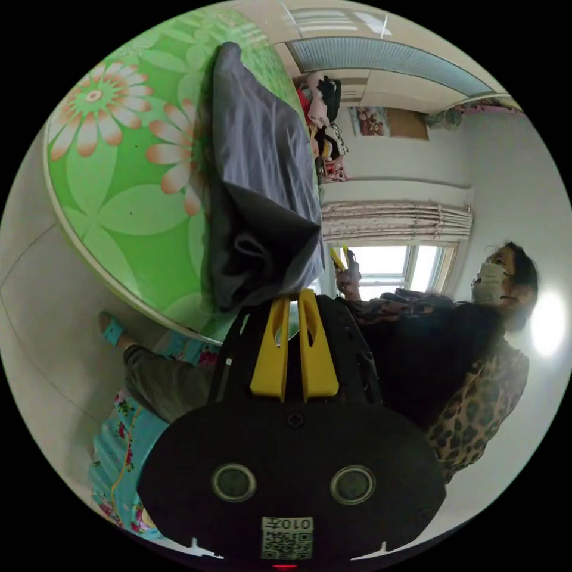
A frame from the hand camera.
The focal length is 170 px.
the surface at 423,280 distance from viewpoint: 2.56 m.
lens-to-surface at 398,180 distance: 1.53 m.
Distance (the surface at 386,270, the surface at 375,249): 0.49 m.
